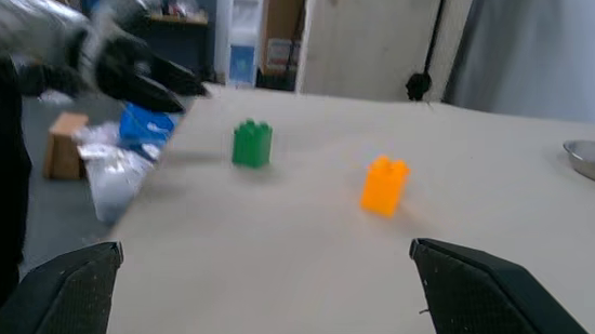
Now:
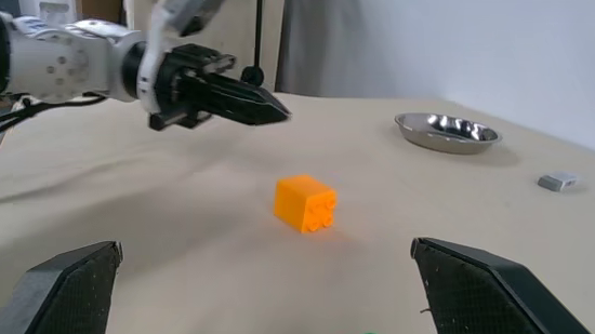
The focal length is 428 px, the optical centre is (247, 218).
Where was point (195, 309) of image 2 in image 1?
[299, 277]
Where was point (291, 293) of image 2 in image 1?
[386, 285]
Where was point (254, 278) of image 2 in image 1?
[357, 265]
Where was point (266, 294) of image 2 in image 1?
[363, 280]
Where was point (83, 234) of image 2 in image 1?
[227, 202]
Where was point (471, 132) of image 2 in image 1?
out of view
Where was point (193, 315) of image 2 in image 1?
[296, 281]
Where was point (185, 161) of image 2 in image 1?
[325, 157]
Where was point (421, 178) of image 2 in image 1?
[572, 211]
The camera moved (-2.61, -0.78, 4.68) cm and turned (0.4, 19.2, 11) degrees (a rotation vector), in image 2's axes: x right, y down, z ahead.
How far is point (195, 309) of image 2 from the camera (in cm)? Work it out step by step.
In image 1: (299, 277)
Lens distortion: small
With the camera's turn undone = (299, 277) rotated by (-0.4, -19.2, -11) degrees = (166, 284)
Disparity in x = 166 − 195 = -29 px
Pixels from centre = 166 − 247 = -81 px
Depth = (focal length × move right − pixels from centre × move ahead) ÷ disparity = (428 × (-2.61) − (-81) × 4.68) ÷ (-29) = (-1117.08 − (-379.08)) ÷ (-29) = -738 ÷ (-29) = 25.4 cm
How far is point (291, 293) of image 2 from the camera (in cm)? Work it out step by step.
In image 1: (386, 285)
Lens distortion: small
With the camera's turn undone = (386, 285) rotated by (-0.4, -19.2, -11) degrees = (249, 271)
Disparity in x = 249 − 291 = -42 px
Pixels from centre = 249 − 247 = 2 px
Depth = (focal length × move right − pixels from centre × move ahead) ÷ disparity = (428 × (-2.61) − 2 × 4.68) ÷ (-42) = (-1117.08 − 9.36) ÷ (-42) = -1126.44 ÷ (-42) = 26.8 cm
